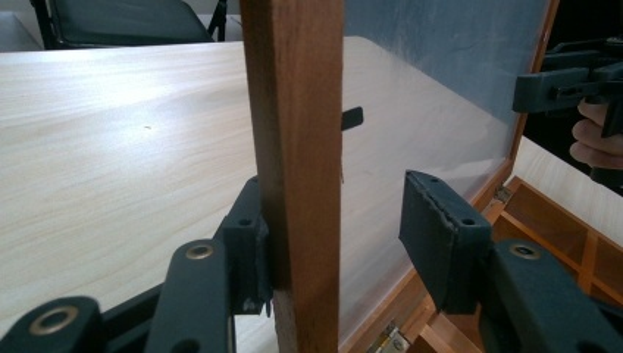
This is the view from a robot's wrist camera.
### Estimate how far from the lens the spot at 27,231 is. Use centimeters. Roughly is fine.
about 17 cm

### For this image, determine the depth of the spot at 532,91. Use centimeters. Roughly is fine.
about 20 cm

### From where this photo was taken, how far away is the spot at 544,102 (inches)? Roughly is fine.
about 8 in

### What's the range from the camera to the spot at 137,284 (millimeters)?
about 168 mm

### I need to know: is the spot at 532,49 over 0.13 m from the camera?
yep

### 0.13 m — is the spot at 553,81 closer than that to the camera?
nope

